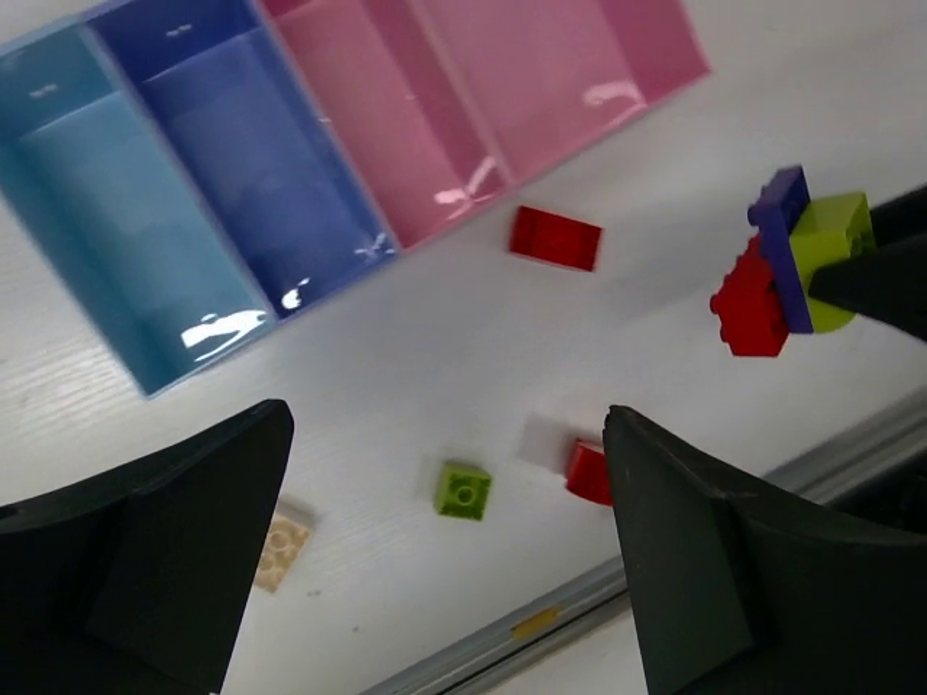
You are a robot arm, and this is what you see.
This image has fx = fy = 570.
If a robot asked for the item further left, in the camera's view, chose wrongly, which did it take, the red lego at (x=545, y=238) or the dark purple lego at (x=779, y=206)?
the dark purple lego

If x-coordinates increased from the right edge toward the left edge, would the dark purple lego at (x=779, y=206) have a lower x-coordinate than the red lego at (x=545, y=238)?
yes

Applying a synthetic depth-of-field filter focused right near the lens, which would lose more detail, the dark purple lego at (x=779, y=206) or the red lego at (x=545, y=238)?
the red lego

